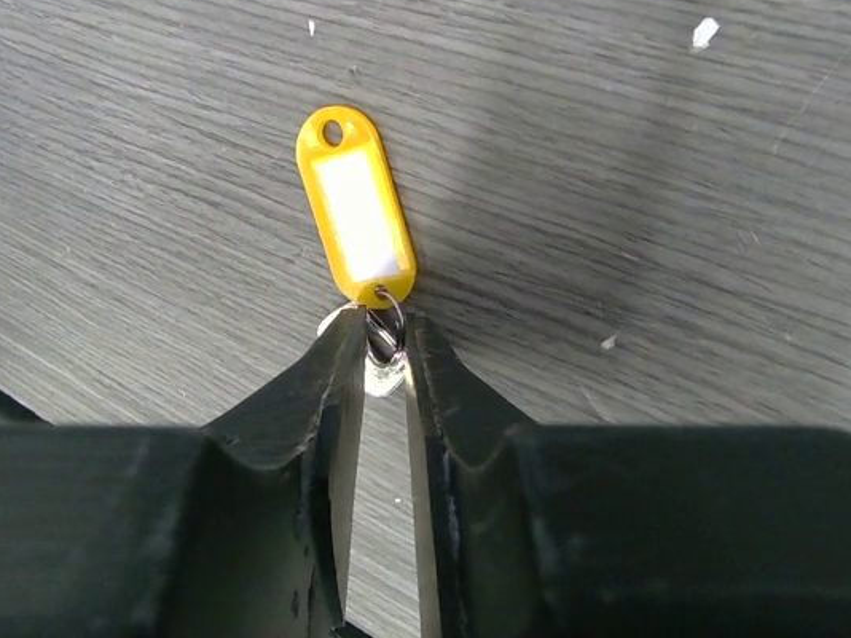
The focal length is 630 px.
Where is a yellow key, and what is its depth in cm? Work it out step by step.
Location: (340, 153)
Edge pixels: (324, 107), (387, 305)
Span in the image = √((387 - 324)² + (305 - 107)²) = 208 px
Real span ≈ 4.8 cm
Distance = focal length × real span / span in the image = 630 × 4.8 / 208 = 14.5 cm
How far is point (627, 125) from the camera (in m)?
0.117
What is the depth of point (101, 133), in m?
0.181
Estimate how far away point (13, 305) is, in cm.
22.9
